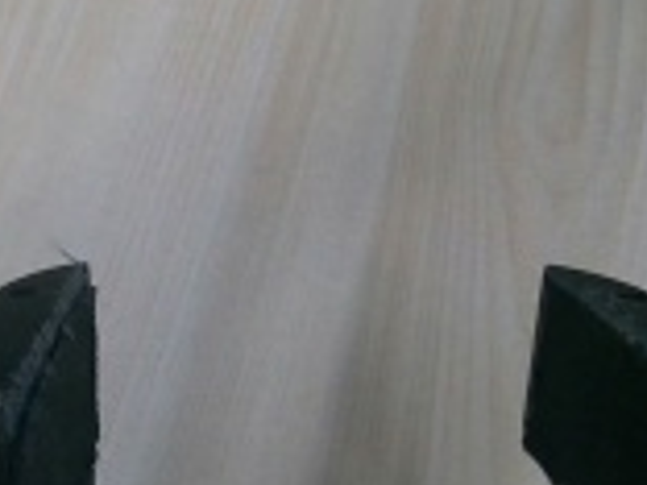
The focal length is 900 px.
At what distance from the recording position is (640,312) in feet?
0.305

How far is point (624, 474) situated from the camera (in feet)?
0.286

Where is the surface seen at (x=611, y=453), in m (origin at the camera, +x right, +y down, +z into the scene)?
(0.028, 0.021, 0.089)

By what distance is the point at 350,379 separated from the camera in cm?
17.4

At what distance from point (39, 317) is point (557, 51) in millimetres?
160

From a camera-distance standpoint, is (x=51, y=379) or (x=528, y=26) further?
(x=528, y=26)

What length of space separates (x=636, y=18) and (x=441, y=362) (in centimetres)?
10.1

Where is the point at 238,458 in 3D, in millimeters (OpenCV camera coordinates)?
(-16, 40, 166)

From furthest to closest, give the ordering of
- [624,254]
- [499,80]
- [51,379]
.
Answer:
[499,80] → [624,254] → [51,379]

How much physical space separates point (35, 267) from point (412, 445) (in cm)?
8.6

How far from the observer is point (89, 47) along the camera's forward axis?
21.7 cm

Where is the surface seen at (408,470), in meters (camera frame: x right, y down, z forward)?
(0.015, 0.042, 0.165)

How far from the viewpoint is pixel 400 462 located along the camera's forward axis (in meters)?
0.166

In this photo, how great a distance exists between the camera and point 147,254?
18.8 centimetres

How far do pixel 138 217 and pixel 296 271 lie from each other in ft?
0.120

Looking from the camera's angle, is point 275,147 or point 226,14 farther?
point 226,14

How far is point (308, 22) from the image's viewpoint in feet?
0.724

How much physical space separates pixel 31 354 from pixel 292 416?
95 mm

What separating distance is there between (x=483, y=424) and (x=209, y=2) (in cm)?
12.3

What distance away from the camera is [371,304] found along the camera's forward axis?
182mm

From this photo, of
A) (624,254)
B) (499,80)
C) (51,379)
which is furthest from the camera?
(499,80)

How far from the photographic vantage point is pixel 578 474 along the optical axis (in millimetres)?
96

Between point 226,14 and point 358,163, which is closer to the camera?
point 358,163
